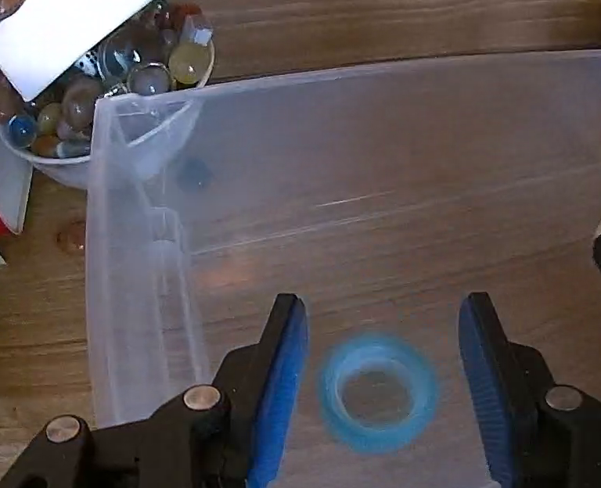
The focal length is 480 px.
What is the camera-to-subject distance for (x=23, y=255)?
207mm

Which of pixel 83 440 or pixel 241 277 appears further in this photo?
pixel 241 277

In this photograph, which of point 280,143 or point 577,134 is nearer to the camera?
point 280,143

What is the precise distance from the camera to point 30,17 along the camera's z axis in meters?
0.15

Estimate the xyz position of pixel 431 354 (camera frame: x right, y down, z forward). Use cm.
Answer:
(5.0, 4.4, 18.0)

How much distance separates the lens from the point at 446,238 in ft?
0.69

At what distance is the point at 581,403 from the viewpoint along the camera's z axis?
6.9 cm

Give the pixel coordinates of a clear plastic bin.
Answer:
[134, 245]

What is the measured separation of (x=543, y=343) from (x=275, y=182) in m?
0.13

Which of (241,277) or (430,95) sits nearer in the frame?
(430,95)

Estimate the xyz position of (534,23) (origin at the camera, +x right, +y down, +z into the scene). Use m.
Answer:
(0.159, -0.153, 0.279)

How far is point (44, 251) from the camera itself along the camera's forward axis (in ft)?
0.68

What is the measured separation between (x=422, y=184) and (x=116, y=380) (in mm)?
166

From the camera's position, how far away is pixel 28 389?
172mm

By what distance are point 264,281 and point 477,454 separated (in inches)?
4.26

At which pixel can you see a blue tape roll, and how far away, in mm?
(376, 389), 167 mm

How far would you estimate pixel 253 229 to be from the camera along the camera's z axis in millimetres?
207

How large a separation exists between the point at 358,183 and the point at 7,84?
0.17 meters

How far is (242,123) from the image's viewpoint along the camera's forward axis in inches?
6.66
